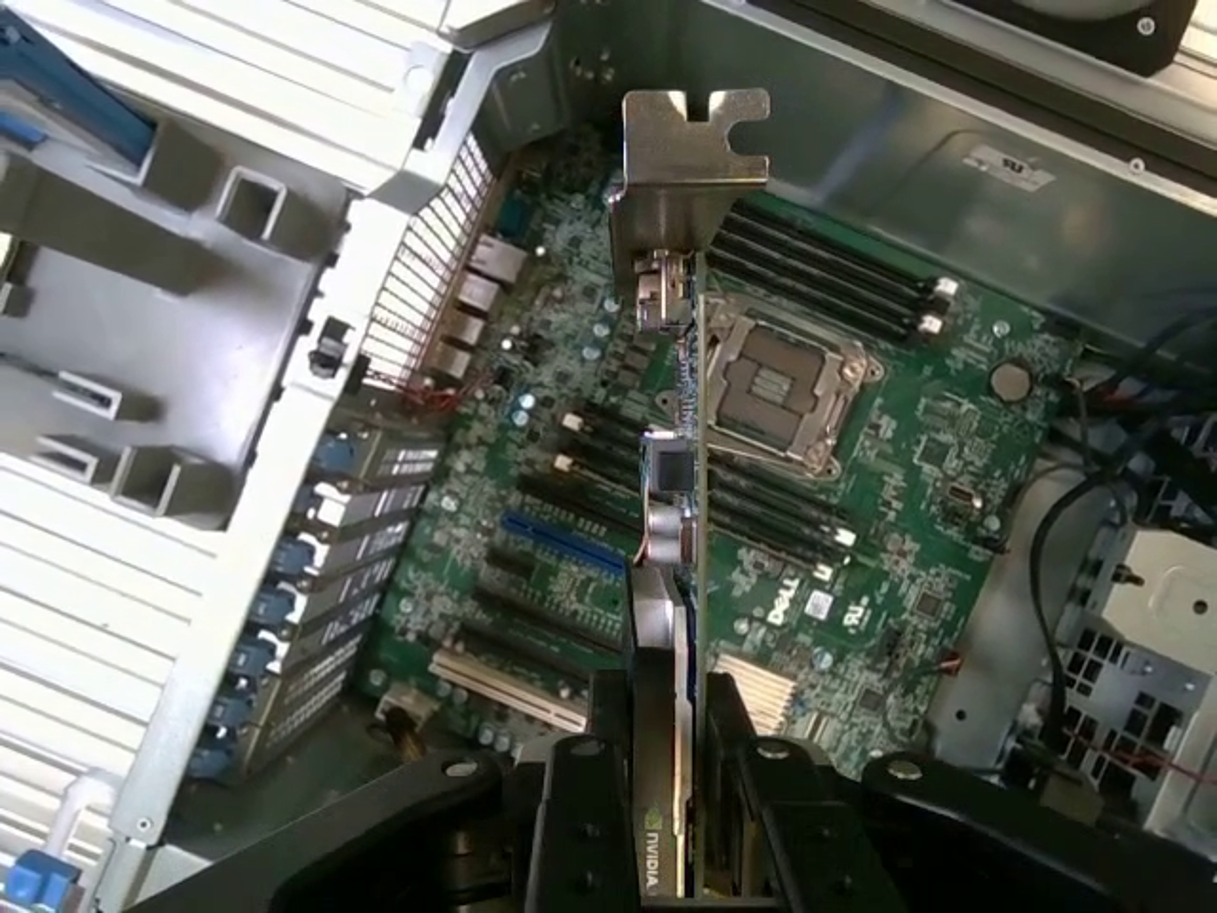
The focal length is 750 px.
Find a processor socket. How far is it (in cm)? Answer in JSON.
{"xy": [784, 375], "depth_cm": 38.4}
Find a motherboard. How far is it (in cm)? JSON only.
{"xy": [885, 390], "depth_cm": 38.5}
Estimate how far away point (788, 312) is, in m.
0.385
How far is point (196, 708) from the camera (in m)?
0.243
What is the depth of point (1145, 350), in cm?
37.5
